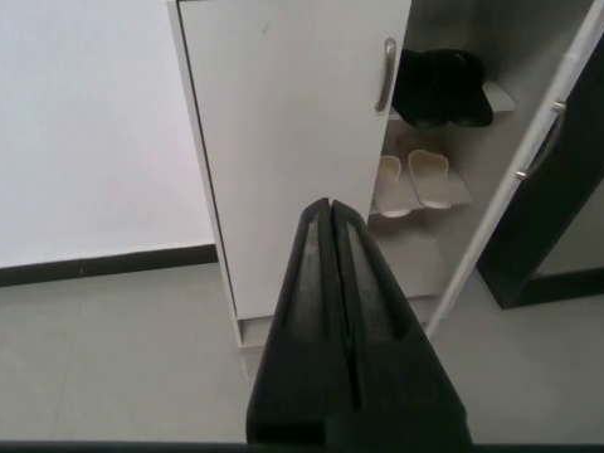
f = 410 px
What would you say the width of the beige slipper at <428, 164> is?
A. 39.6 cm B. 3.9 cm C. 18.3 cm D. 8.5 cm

D

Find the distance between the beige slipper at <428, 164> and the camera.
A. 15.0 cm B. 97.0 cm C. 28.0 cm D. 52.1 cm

B

